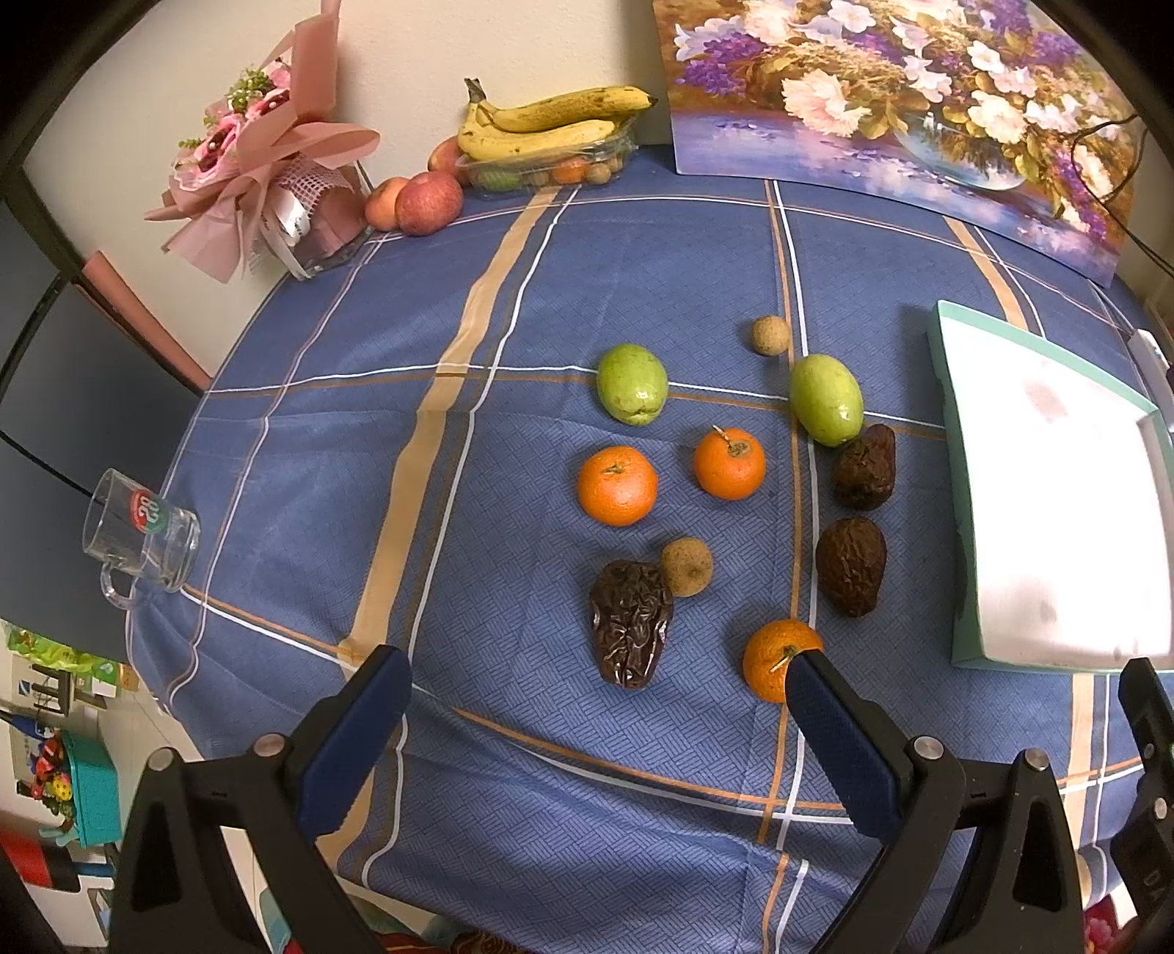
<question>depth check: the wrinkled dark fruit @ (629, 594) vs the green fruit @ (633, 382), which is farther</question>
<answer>I think the green fruit.</answer>
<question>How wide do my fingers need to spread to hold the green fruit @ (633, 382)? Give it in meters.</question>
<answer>My estimate is 0.04 metres.</answer>
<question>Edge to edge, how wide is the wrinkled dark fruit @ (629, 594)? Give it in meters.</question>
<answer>About 0.03 metres.</answer>
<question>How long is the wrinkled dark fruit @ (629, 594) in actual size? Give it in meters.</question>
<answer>My estimate is 0.06 metres.</answer>
